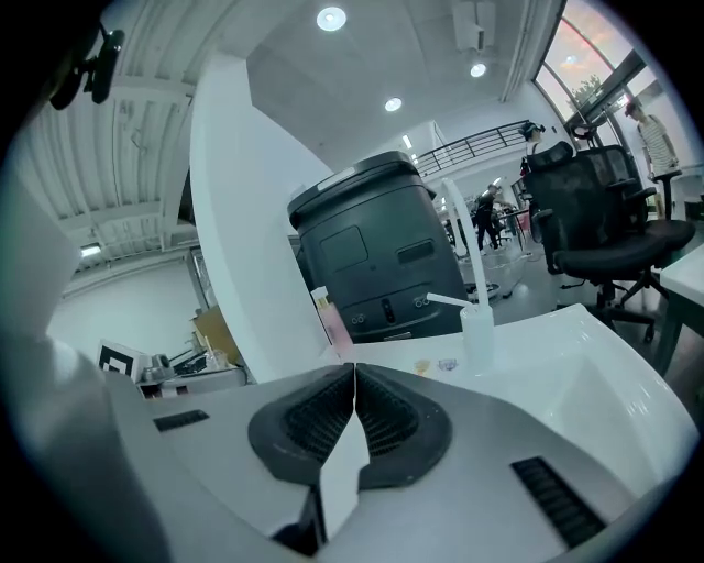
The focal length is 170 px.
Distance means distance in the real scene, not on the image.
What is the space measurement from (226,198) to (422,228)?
2.000 feet

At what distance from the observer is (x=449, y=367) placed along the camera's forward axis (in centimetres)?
28.5

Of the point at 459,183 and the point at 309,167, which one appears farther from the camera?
the point at 459,183

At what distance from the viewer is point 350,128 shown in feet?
12.583

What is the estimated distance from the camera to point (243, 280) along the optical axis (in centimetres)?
39.6

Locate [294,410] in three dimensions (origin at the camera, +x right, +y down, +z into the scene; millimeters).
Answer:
(-24, 52, 55)

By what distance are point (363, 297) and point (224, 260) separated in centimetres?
43.5

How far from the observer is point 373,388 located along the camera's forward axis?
82 mm

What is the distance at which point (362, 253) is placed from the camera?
54.0 cm

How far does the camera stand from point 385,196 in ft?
1.623

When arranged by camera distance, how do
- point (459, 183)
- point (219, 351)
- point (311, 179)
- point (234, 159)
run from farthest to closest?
point (459, 183), point (311, 179), point (219, 351), point (234, 159)

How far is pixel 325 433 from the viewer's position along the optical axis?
0.230ft

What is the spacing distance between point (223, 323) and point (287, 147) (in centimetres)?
251.5

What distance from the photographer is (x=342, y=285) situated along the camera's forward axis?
585 mm

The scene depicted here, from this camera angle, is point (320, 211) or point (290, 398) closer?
point (290, 398)

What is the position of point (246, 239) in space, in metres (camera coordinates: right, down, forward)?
(-0.316, -0.125, 0.427)

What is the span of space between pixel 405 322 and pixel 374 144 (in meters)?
6.164
